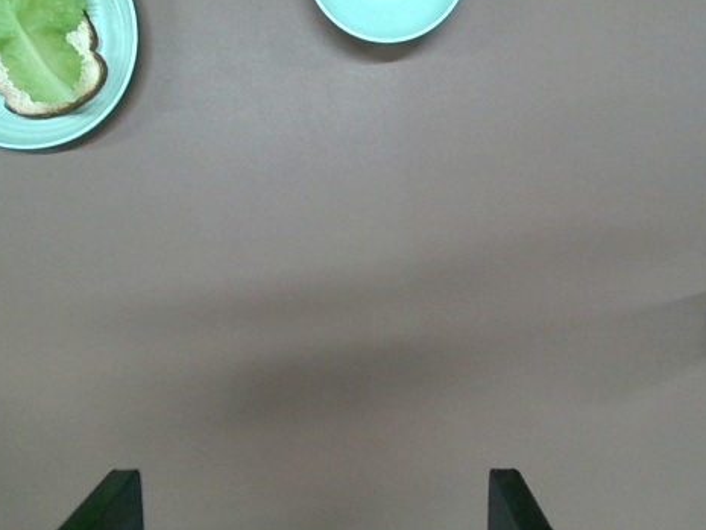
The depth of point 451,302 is 0.583 meters.
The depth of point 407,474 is 0.612 meters.
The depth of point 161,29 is 0.518 meters.
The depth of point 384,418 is 0.599 meters.
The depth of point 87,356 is 0.565 meters.
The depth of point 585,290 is 0.592 meters.
